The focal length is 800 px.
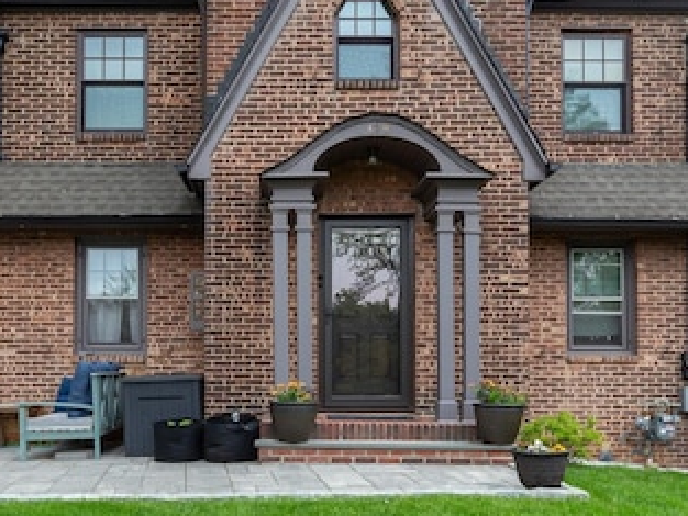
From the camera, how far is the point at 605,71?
11.5m

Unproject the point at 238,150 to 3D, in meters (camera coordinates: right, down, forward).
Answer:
(-1.23, -1.25, 9.09)

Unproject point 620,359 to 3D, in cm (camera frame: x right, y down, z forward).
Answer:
(351, 127, 1059)

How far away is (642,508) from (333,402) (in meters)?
3.68

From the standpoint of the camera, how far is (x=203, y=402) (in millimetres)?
9260

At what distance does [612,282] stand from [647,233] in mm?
761

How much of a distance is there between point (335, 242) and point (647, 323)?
167 inches

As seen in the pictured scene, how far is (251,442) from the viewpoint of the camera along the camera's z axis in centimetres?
862

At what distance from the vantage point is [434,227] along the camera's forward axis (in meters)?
9.31

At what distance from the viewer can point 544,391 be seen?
1045 cm

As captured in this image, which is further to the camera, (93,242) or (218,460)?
(93,242)

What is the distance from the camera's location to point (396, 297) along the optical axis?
377 inches

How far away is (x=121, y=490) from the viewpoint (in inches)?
278

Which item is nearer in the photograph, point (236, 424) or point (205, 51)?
point (236, 424)

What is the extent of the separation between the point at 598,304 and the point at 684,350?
1198mm

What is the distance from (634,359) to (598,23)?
4671mm

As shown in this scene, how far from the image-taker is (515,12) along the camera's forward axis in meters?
10.8

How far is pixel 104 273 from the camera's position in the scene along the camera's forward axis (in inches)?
402

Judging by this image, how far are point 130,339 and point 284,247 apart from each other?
2.80 metres

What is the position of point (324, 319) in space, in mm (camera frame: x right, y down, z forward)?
(-251, 723, 9540)

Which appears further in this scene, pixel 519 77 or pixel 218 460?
pixel 519 77
